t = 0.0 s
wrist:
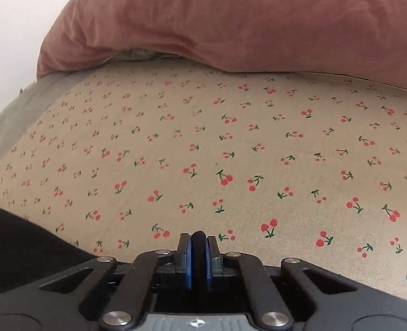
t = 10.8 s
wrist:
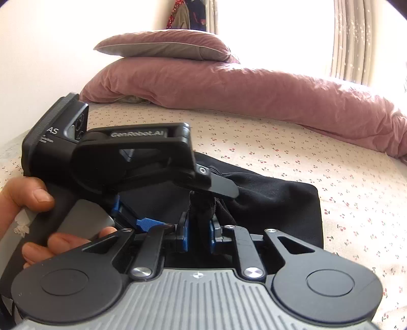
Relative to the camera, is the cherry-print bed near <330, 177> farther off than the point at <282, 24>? No
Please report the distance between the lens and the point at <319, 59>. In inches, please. 60.3 inches
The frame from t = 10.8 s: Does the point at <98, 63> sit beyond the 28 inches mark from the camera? Yes
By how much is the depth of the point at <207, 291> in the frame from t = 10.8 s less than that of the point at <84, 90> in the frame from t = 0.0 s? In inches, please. 15.0 inches
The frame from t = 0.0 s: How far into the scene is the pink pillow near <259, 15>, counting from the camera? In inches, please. 10.9 inches
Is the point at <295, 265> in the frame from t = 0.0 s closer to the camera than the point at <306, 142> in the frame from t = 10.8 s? Yes
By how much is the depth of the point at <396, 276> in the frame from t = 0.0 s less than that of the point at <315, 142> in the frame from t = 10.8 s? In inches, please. 14.6 inches
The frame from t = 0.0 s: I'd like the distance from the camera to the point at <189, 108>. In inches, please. 12.4 inches
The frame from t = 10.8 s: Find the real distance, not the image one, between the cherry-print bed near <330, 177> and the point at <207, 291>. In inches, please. 17.5 inches
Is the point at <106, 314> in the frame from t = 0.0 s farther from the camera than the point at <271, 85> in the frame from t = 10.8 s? No
